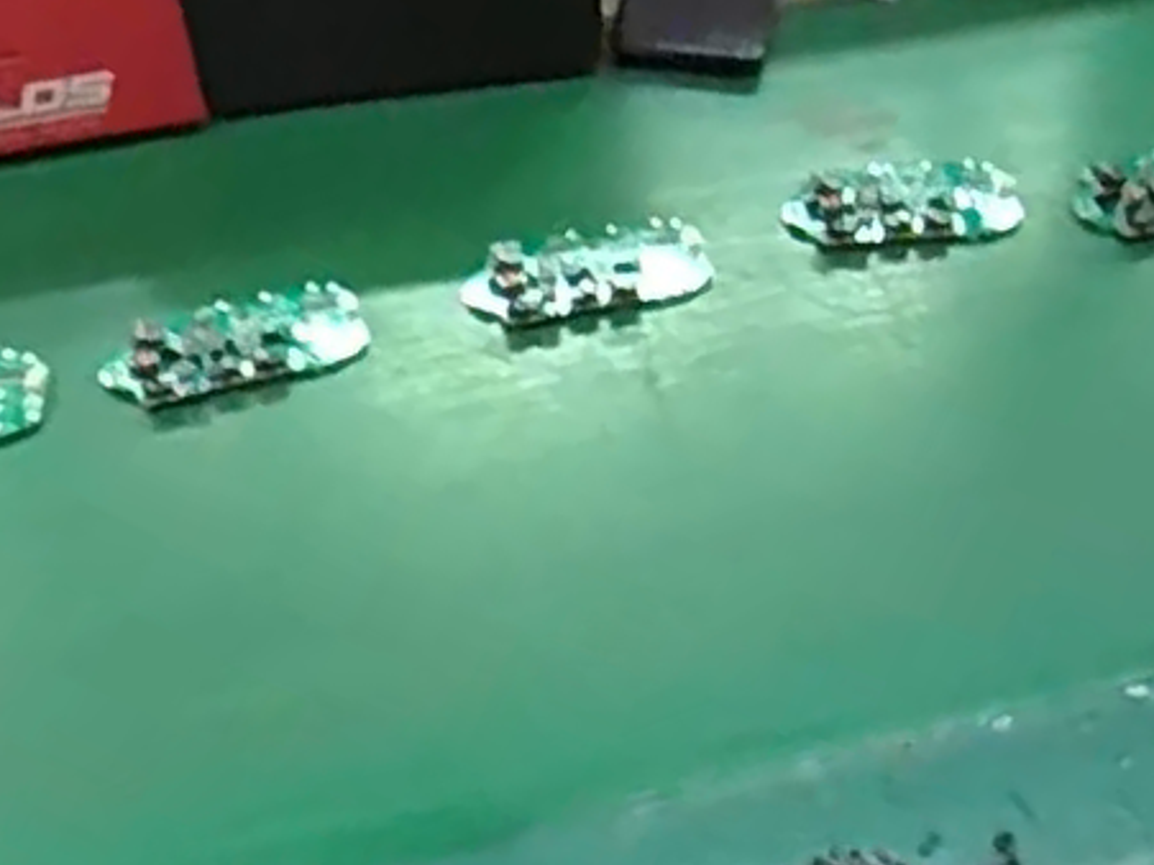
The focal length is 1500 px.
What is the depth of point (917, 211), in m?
0.635
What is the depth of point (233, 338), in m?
0.578
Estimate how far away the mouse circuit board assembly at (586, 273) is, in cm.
61.4
